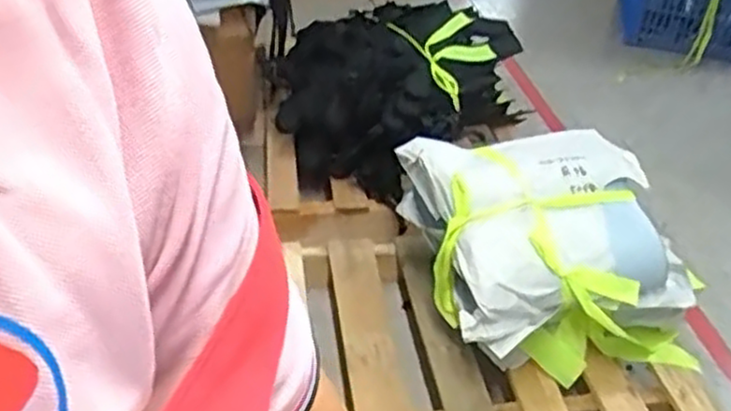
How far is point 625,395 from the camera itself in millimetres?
1291

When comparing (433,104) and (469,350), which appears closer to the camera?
(469,350)

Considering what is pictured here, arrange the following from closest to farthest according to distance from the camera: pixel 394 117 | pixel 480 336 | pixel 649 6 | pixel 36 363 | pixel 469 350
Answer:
1. pixel 36 363
2. pixel 480 336
3. pixel 469 350
4. pixel 394 117
5. pixel 649 6

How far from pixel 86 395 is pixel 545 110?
2.134 meters

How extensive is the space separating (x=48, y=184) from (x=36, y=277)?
0.067ft

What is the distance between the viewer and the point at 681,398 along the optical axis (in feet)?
4.268

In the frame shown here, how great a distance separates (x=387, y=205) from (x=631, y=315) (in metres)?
0.583

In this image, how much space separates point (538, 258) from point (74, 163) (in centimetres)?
114.0

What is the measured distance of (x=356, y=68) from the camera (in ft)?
5.907

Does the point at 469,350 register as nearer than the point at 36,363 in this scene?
No

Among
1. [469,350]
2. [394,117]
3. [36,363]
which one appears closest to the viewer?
[36,363]

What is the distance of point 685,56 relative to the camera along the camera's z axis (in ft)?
8.548

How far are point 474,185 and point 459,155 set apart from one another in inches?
3.49

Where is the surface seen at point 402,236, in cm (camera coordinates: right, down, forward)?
(8.1, 6.8, 162.4)

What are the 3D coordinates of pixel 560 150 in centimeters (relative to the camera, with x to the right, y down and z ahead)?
(37.2, -10.5, 140.1)

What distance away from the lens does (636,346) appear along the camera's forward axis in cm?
137.5

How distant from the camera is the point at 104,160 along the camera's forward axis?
0.174 metres

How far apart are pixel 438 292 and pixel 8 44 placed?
1211 mm

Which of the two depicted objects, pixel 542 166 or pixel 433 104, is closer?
pixel 542 166

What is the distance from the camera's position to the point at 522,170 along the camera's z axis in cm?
136.2

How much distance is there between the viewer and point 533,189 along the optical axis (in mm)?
1326

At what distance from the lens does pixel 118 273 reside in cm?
17.2

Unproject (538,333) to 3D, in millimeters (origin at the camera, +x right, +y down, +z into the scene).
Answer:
(310, 229, 1312)
